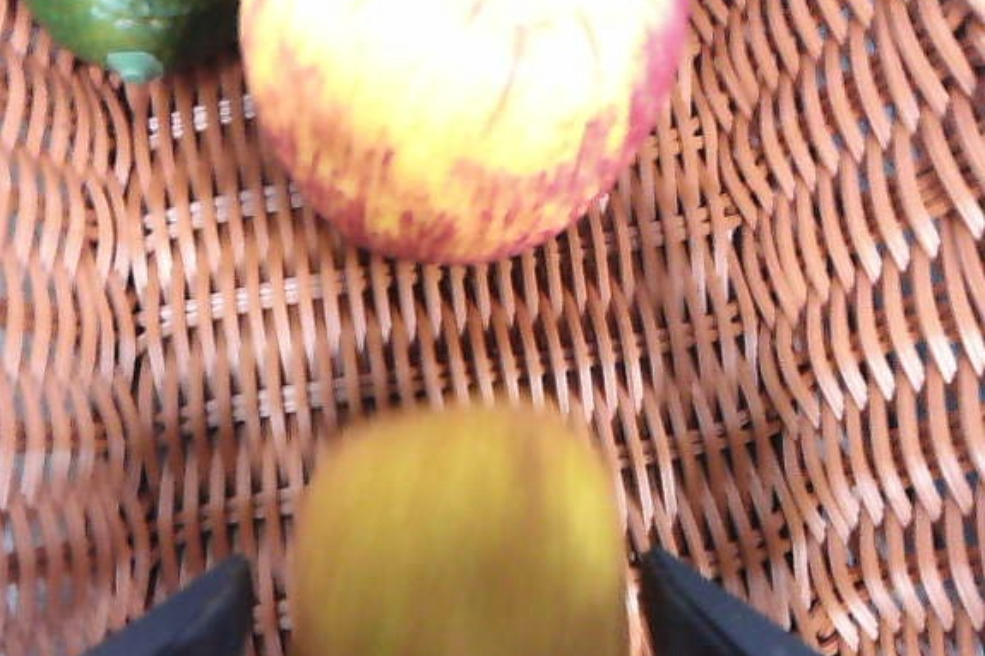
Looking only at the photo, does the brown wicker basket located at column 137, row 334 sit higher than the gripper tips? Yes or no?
yes
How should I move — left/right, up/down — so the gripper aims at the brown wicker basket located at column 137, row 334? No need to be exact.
left by 7 cm, then up by 2 cm
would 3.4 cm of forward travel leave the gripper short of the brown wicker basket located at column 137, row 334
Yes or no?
yes
